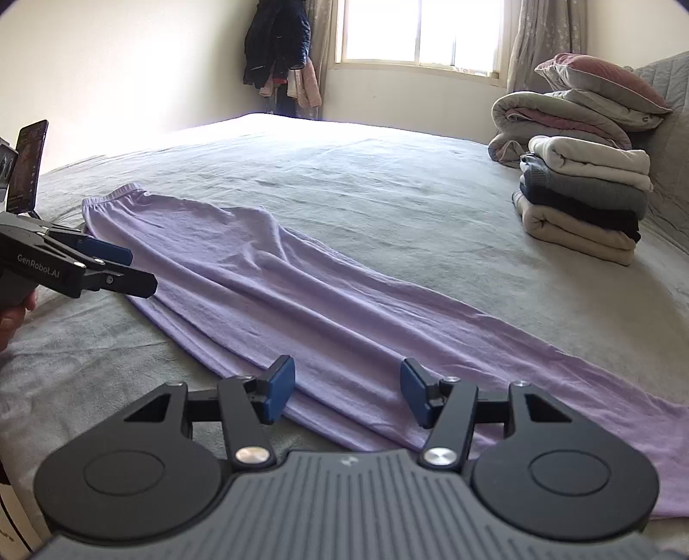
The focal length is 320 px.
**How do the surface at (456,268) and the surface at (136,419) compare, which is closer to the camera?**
the surface at (136,419)

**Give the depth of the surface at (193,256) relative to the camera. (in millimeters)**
roughly 282 millimeters

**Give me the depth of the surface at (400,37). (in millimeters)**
roughly 2089 millimeters

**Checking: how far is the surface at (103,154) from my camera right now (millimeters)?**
roughly 937 millimeters

